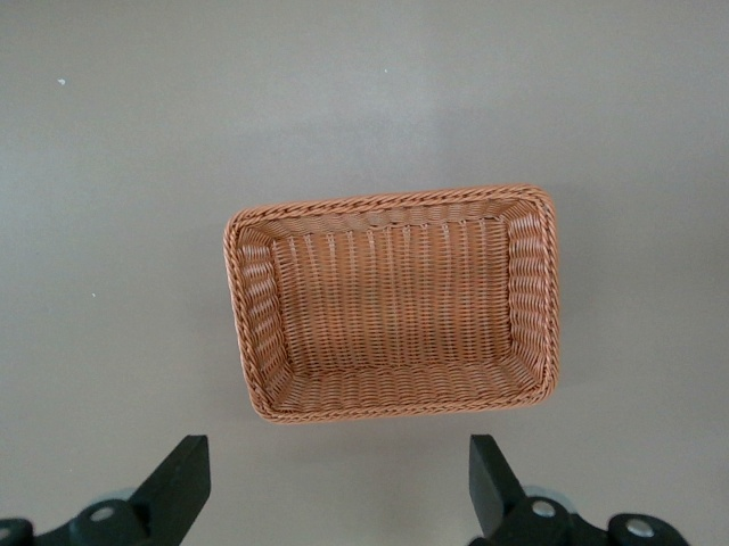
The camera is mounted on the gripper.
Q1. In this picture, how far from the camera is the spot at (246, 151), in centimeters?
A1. 49.7 centimeters

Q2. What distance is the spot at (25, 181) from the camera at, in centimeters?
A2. 50.8 centimeters

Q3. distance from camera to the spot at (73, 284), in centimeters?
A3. 53.0 centimeters

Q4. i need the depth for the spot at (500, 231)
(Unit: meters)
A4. 0.503 meters

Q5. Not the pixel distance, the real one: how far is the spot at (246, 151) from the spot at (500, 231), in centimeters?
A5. 30.2 centimeters

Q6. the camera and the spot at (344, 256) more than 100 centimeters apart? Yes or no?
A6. No

